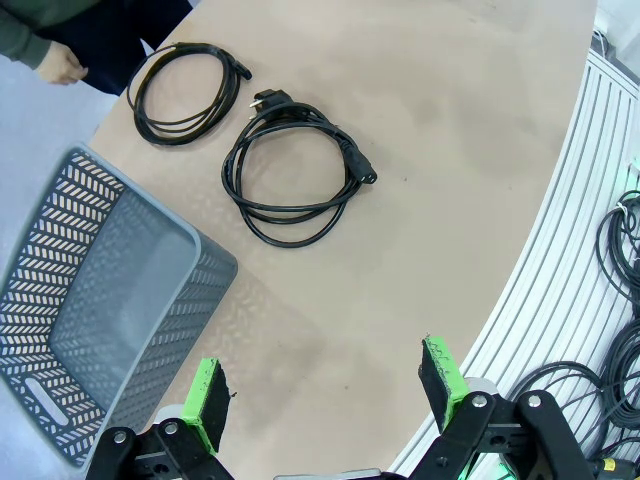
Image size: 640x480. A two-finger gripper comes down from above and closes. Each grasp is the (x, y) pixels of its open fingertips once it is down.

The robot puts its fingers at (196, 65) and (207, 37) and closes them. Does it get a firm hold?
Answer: Yes

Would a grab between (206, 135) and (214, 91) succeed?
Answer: No

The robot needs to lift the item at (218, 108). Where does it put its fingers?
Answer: [[217, 71], [239, 56]]

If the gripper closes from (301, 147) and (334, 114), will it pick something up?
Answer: Yes

